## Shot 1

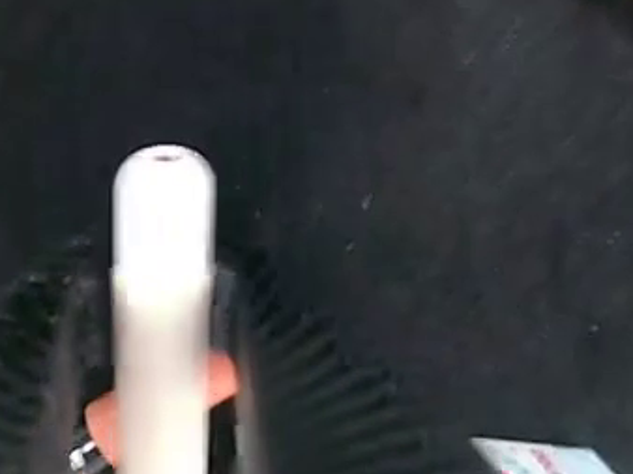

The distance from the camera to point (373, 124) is 4.8 inches.
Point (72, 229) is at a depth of 4.8 inches.
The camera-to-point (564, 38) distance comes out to 4.8 inches.
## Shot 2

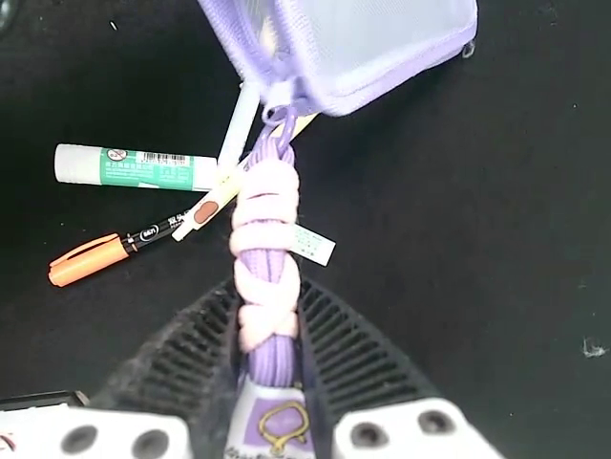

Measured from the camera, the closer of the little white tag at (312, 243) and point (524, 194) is the little white tag at (312, 243).
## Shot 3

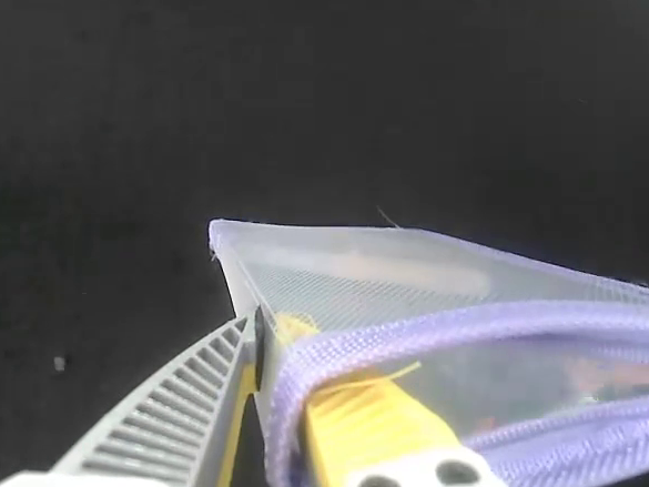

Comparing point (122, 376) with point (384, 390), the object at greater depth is point (122, 376).
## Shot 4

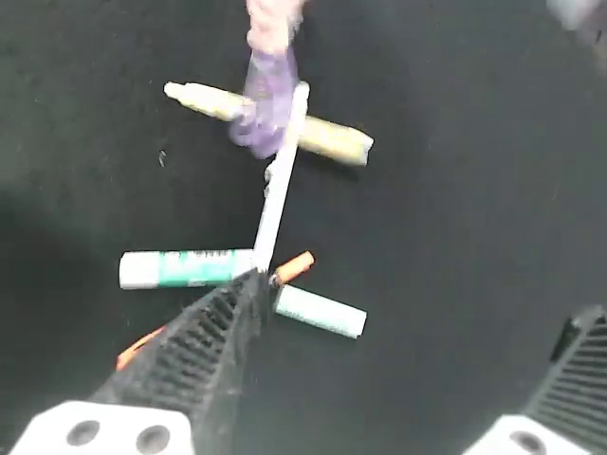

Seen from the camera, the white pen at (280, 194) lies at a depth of 11.4 inches.
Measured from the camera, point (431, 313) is 12.4 inches away.
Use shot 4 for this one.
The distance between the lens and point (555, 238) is 13.5 inches.
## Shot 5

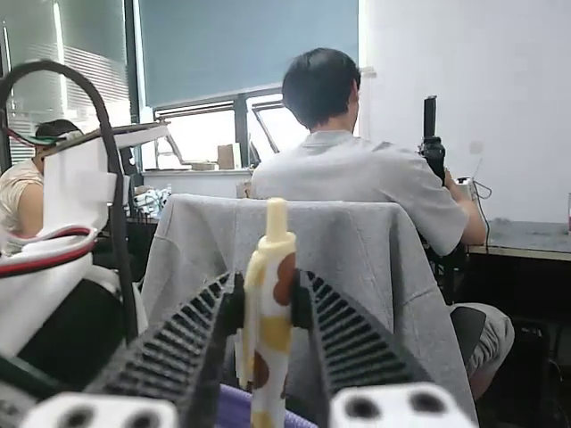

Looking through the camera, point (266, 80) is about 89.6 inches away.
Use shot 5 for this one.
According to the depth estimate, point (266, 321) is 5.0 inches from the camera.
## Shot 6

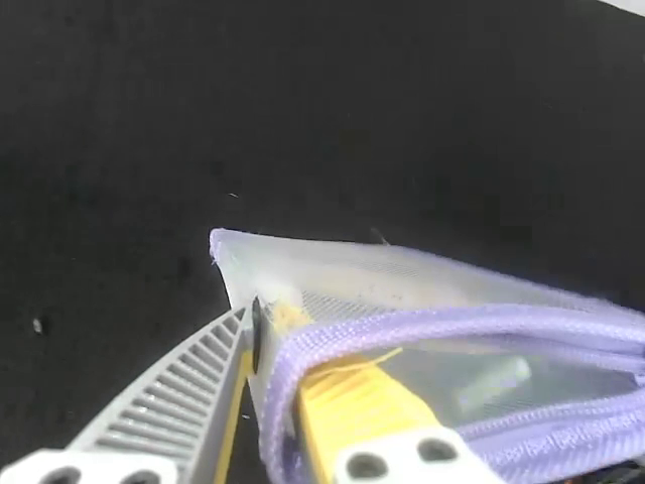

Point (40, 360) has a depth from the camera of 11.4 inches.
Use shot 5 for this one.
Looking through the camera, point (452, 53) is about 65.6 inches away.
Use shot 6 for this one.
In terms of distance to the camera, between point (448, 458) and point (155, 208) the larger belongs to point (155, 208).
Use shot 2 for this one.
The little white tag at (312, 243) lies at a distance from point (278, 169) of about 5.9 inches.
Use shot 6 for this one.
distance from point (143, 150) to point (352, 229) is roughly 6.3 inches
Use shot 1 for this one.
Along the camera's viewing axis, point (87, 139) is 4.6 inches out.
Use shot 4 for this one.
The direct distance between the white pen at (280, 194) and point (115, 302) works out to 4.9 inches.
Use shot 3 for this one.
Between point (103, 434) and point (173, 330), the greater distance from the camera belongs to point (173, 330).
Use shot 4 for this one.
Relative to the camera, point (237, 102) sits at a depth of 11.6 inches.
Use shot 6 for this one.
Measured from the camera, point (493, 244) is 13.1 inches away.
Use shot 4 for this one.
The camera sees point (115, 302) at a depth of 10.6 inches.
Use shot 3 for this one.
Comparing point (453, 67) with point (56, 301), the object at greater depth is point (453, 67).
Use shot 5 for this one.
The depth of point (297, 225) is 22.6 inches.
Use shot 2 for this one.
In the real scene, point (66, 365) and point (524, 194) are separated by 12.3 inches, point to point.
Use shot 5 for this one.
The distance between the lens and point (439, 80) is 67.3 inches.
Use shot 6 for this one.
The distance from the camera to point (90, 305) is 11.8 inches.
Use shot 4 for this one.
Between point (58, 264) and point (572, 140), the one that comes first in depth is point (58, 264).
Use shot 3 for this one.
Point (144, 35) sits 14.2 inches from the camera.
